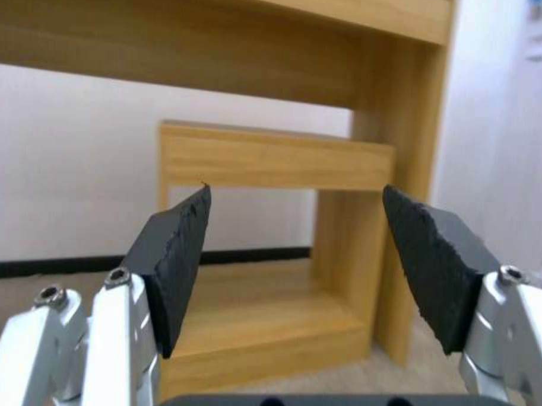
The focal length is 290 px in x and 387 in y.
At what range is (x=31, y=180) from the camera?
99.4cm

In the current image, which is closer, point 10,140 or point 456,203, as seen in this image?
point 10,140

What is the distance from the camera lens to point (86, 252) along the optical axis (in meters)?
1.09

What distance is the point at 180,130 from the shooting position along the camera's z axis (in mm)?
567

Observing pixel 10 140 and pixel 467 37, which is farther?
pixel 467 37

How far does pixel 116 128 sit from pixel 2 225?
452 millimetres

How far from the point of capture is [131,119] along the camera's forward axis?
3.479 feet

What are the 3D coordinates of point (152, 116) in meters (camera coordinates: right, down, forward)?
(-0.445, -0.244, 1.081)

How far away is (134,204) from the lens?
1.12 meters

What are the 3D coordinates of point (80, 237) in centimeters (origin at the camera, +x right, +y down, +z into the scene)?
(-71.4, 9.8, 107.6)

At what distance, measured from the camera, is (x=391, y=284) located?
810 millimetres

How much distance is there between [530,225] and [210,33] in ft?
4.25

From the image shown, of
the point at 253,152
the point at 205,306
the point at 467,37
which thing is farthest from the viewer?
the point at 467,37

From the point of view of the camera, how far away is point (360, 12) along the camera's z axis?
60.2 centimetres

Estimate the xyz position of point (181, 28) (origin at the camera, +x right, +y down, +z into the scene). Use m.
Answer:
(-0.245, -0.361, 0.792)

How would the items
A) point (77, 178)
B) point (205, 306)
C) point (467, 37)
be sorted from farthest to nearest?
point (467, 37)
point (77, 178)
point (205, 306)

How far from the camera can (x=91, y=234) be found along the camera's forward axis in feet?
3.56

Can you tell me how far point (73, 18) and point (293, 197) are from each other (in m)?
0.92

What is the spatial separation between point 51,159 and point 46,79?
0.662 feet

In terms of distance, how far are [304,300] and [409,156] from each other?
43.8 centimetres

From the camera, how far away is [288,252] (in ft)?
4.51

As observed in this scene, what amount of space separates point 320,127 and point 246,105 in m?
0.35

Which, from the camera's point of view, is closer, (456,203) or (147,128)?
(147,128)
